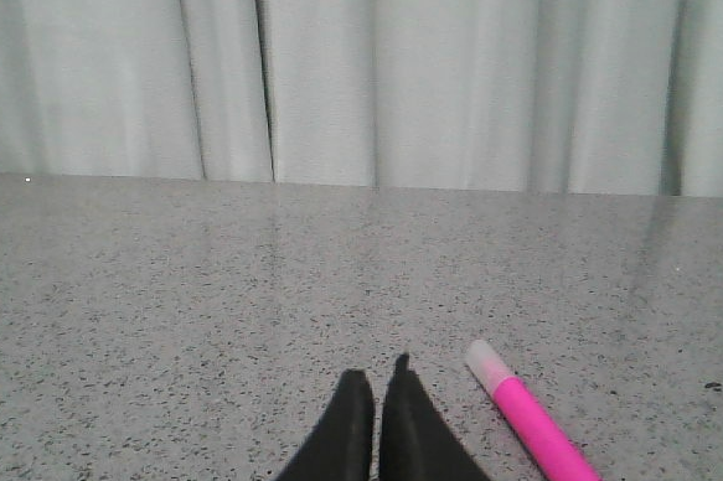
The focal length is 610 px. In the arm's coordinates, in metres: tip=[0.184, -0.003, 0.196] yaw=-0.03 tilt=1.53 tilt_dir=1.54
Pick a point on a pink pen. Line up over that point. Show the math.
Pink pen: at (554, 455)
Spot straight below the gripper: below the image
Error right in the image ≈ 0.071 m
Error up in the image ≈ 0.093 m
Image right, in the arm's axes = (cos(yaw), sin(yaw)) = (cos(-0.03), sin(-0.03)) = (1.000, -0.030)
Image up, in the arm's axes = (-sin(yaw), cos(yaw)) = (0.030, 1.000)
Move = error right × image right + error up × image up = 0.071 × (1.000, -0.030) + 0.093 × (0.030, 1.000) = (0.074, 0.091) m
New position = tip + move = (0.184, -0.003) + (0.074, 0.091) = (0.258, 0.088) m
Length of the move = √(0.074² + 0.091²) = 0.117 m
Lined up already (within 0.02 m)? 0.117 ≥ 0.02, so no
